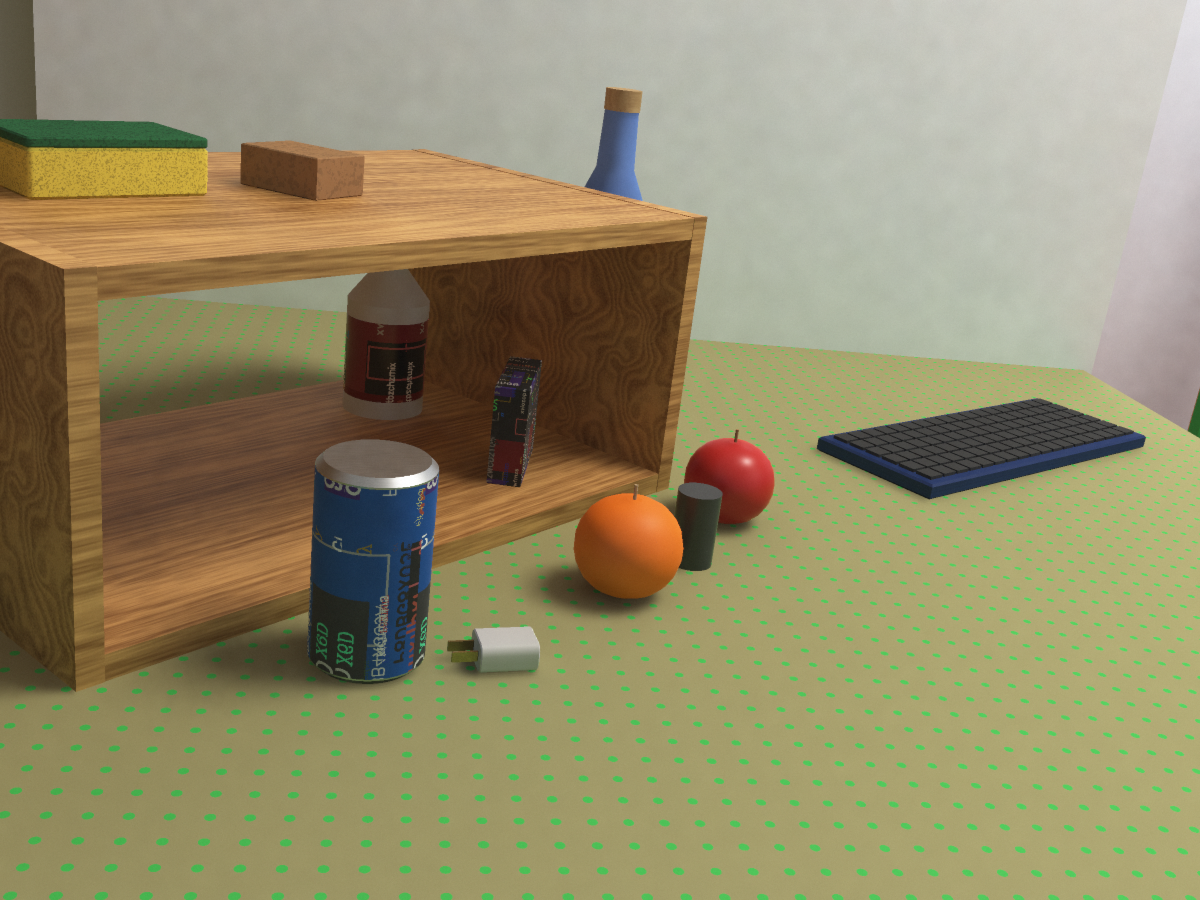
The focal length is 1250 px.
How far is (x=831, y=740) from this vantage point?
27.15 inches

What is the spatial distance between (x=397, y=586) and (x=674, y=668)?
179mm

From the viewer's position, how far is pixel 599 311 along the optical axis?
101.6 centimetres

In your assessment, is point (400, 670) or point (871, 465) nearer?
point (400, 670)

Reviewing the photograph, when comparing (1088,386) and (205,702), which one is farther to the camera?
(1088,386)

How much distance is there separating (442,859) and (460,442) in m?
0.503

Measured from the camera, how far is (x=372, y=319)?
3.361 feet

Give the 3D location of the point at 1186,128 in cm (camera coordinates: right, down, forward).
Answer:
(159.3, -87.3, 340.5)

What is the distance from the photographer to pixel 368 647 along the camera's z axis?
677mm

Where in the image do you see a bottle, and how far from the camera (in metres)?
(385, 346), 1.031 metres

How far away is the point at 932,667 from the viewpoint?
78.4cm

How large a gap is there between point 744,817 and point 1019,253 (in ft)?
3.576

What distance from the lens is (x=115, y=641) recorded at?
670 millimetres

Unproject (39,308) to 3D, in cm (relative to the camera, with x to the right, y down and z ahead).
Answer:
(-26.7, -6.7, 59.7)

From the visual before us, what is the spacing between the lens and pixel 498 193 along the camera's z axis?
942mm

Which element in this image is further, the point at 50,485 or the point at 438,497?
the point at 438,497

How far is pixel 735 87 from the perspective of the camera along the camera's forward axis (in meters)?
1.405

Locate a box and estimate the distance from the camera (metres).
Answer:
[302, 170], 0.820 metres

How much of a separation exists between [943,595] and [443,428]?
0.426m
